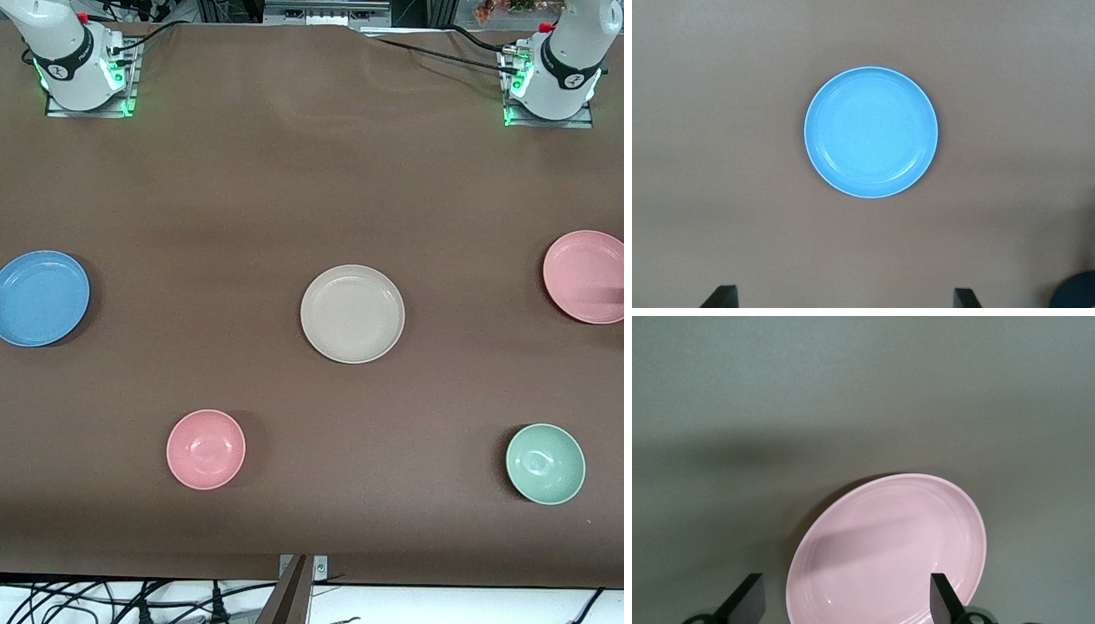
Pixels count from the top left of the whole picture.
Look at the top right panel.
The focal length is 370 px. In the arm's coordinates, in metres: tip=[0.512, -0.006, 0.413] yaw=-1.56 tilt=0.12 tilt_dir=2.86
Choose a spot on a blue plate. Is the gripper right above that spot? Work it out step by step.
Blue plate: pixel (871, 131)
Where the gripper would land: (872, 140)
Gap right in the image ≈ -0.003 m
Gap up in the image ≈ 0.013 m
Image right, in the arm's axes = (cos(yaw), sin(yaw)) = (cos(-1.56), sin(-1.56)) = (0.011, -1.000)
Image up, in the arm's axes = (-sin(yaw), cos(yaw)) = (1.000, 0.011)
Move = gap right × image right + gap up × image up = -0.003 × (0.011, -1.000) + 0.013 × (1.000, 0.011) = (0.013, 0.003) m
Target = tip + move = (0.512, -0.006) + (0.013, 0.003) = (0.525, -0.003) m
Distance to move = √(0.013² + 0.003²) = 0.013 m
Lined up (within 0.02 m)? 0.013 < 0.02, so yes
